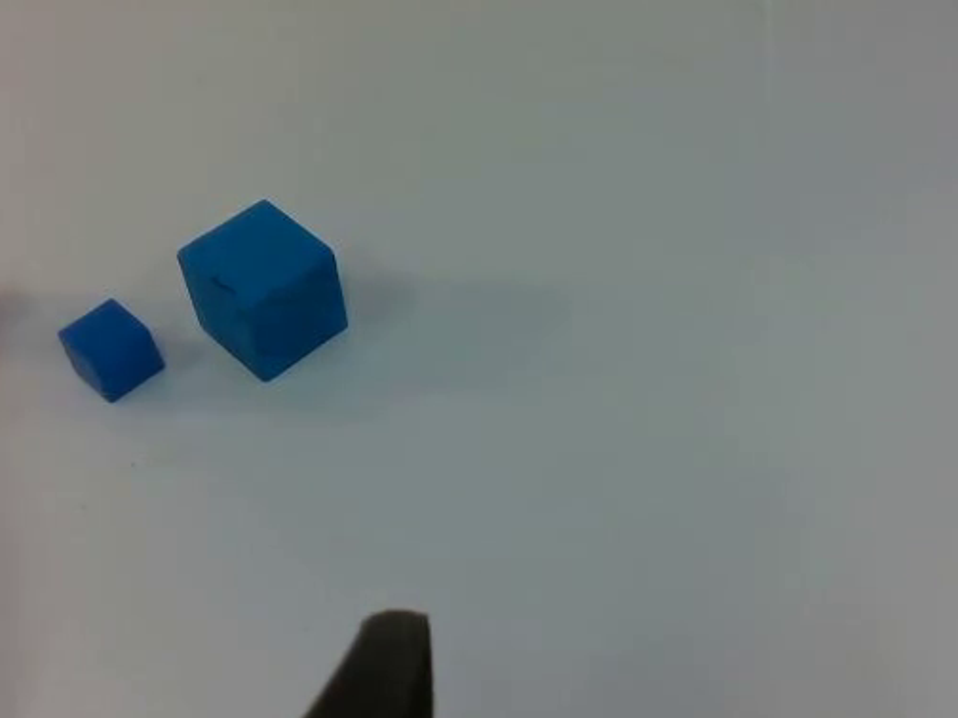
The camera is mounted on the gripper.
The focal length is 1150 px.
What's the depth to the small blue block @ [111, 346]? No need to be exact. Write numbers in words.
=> Nineteen inches.
